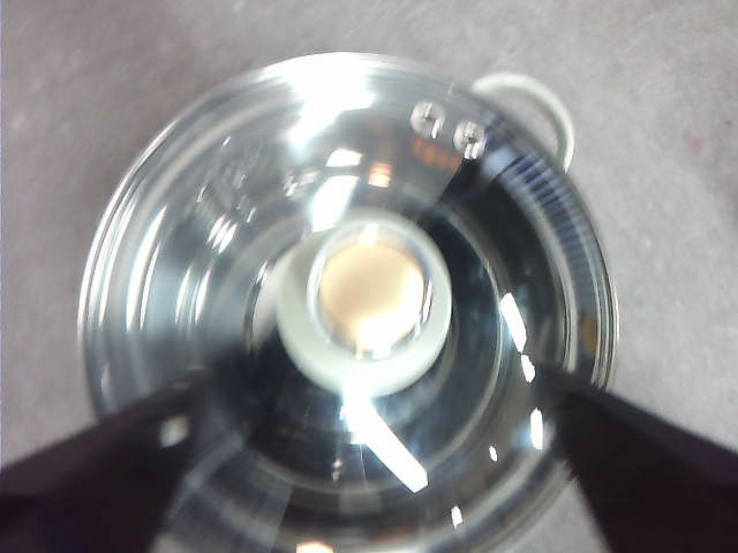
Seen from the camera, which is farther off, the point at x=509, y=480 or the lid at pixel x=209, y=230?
The lid at pixel x=209, y=230.
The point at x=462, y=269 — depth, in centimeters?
33.6 centimeters.
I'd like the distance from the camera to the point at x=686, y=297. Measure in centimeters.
40.6 centimeters.
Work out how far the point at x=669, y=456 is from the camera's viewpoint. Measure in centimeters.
8.6 centimeters.
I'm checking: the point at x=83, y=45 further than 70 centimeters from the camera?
No.
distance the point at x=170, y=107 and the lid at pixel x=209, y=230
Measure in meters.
0.166 meters.
